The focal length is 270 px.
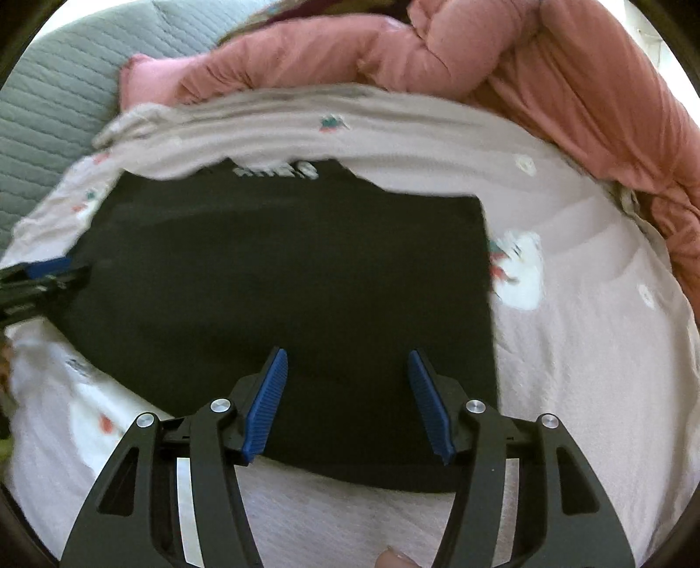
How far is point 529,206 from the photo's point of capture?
23.4 cm

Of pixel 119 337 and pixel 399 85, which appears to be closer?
pixel 119 337

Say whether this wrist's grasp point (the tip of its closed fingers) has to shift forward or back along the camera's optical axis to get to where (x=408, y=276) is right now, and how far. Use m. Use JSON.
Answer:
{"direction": "forward", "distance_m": 0.023}

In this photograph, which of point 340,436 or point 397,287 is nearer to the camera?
point 340,436

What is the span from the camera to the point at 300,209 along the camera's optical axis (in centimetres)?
18.1

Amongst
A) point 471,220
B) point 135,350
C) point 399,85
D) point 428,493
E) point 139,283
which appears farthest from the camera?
point 399,85

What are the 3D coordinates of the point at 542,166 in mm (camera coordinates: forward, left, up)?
(288, -285, 177)

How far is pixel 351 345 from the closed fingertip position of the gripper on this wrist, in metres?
0.008

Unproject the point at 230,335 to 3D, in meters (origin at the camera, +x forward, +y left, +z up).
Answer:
(0.127, 0.060, -0.025)

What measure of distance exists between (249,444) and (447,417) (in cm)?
5.9

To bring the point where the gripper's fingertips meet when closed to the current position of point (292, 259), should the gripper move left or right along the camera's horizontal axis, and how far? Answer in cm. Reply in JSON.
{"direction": "left", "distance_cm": 3.3}

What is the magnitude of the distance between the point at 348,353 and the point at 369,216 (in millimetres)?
99

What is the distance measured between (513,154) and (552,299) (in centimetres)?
25.5

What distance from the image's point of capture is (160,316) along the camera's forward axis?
0.127m

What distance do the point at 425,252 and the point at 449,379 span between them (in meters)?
0.092

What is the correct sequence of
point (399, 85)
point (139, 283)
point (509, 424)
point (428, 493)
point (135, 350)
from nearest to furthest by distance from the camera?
point (509, 424), point (428, 493), point (135, 350), point (139, 283), point (399, 85)

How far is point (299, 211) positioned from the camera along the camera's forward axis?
179 millimetres

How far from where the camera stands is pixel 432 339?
13.2 centimetres

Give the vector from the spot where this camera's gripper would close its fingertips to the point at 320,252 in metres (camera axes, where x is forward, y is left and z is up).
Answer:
(0.027, 0.017, 0.057)

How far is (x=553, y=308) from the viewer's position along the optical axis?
16.0cm

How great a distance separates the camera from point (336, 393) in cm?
11.7

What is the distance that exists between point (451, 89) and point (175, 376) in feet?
1.674

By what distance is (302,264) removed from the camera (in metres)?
0.151

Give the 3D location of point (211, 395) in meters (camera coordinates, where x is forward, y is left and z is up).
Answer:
(0.112, 0.067, -0.053)

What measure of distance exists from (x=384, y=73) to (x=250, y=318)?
0.446 m

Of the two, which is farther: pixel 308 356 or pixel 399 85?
pixel 399 85

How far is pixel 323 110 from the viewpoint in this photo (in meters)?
0.373
